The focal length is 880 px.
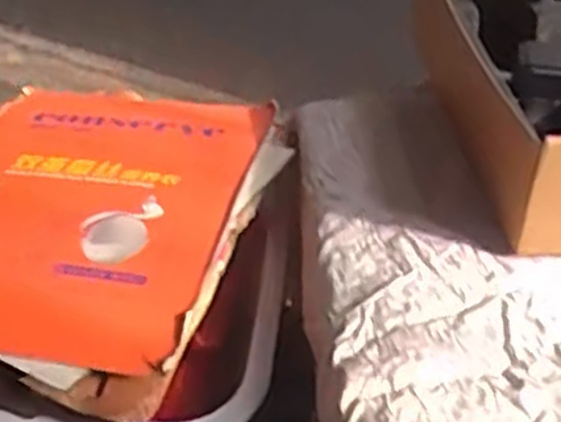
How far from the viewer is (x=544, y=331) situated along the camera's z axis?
20.99 inches

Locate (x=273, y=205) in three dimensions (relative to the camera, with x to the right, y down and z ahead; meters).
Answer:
(-0.006, -0.005, 0.689)

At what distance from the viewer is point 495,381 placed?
1.641 feet

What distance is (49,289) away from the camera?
584 mm

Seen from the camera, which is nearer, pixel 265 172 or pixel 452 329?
pixel 452 329

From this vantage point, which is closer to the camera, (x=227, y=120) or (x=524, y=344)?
(x=524, y=344)

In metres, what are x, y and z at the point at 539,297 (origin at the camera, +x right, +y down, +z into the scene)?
(0.160, 0.053, 0.555)

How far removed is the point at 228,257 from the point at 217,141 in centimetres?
13.5

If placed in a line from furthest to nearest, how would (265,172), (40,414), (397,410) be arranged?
(265,172) > (40,414) > (397,410)

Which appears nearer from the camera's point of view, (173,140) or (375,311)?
(375,311)

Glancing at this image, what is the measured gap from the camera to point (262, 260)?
0.671 m

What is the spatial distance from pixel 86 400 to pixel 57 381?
0.069 feet

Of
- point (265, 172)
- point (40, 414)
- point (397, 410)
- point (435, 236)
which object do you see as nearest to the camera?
point (397, 410)

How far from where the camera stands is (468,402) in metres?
0.490

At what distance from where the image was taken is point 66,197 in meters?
0.657

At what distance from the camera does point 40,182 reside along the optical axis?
26.51 inches

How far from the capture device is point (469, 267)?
0.576 m

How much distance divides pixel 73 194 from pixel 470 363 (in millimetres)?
319

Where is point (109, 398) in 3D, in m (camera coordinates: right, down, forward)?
(-0.106, 0.117, 0.546)

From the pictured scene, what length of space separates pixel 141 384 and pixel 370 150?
28.4cm

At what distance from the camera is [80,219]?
0.629 metres

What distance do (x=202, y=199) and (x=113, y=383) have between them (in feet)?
0.518

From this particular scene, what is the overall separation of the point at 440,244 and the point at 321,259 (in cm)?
8.0
